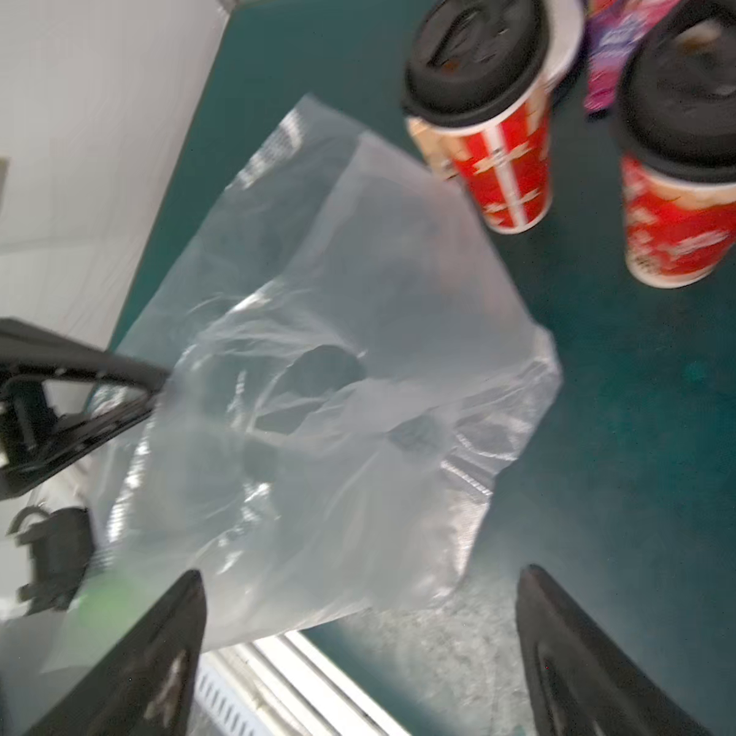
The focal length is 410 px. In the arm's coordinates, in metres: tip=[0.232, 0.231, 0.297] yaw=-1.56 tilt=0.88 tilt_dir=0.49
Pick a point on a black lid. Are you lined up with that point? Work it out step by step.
Black lid: at (479, 44)
Where the gripper would land if lowered straight down: (531, 524)
Error right in the picture ≈ 0.027 m (measured parallel to the ground, though from here the point appears left of the landing spot)
Error up in the picture ≈ 0.251 m
Picture right, in the arm's axes = (cos(yaw), sin(yaw)) = (cos(-1.56), sin(-1.56)) = (0.011, -1.000)
Picture up, in the arm's axes = (-sin(yaw), cos(yaw)) = (1.000, 0.011)
Move = error right × picture right + error up × picture up = 0.027 × (0.011, -1.000) + 0.251 × (1.000, 0.011) = (0.251, -0.024) m
Goal = tip + move = (0.232, 0.231) + (0.251, -0.024) = (0.483, 0.207) m
Distance to move = √(0.251² + (-0.024)²) = 0.252 m
Lined up (within 0.02 m)? 0.252 ≥ 0.02, so no
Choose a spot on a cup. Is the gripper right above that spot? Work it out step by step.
Cup: at (475, 80)
Where the gripper would land if lowered straight down: (531, 524)
Error right in the picture ≈ 0.022 m (measured parallel to the ground, though from here the point appears left of the landing spot)
Error up in the picture ≈ 0.229 m
Picture right, in the arm's axes = (cos(yaw), sin(yaw)) = (cos(-1.56), sin(-1.56)) = (0.011, -1.000)
Picture up, in the arm's axes = (-sin(yaw), cos(yaw)) = (1.000, 0.011)
Move = error right × picture right + error up × picture up = 0.022 × (0.011, -1.000) + 0.229 × (1.000, 0.011) = (0.229, -0.019) m
Goal = tip + move = (0.232, 0.231) + (0.229, -0.019) = (0.461, 0.212) m
Distance to move = √(0.229² + (-0.019)²) = 0.230 m
Lined up (within 0.02 m)? 0.230 ≥ 0.02, so no
